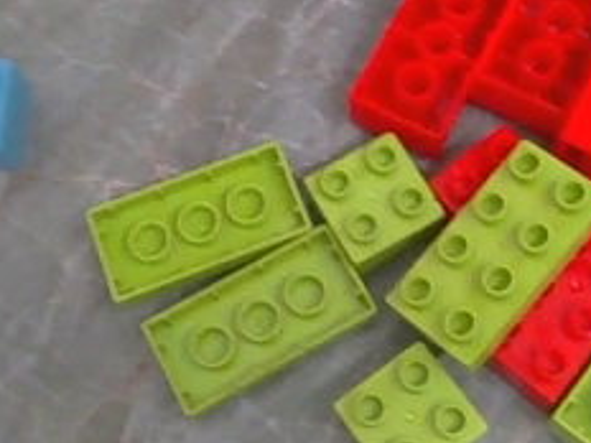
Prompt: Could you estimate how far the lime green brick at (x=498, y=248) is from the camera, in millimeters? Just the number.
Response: 284

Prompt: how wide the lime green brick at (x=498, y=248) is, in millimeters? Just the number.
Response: 33

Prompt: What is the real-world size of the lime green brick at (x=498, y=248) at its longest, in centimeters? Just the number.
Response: 6.4

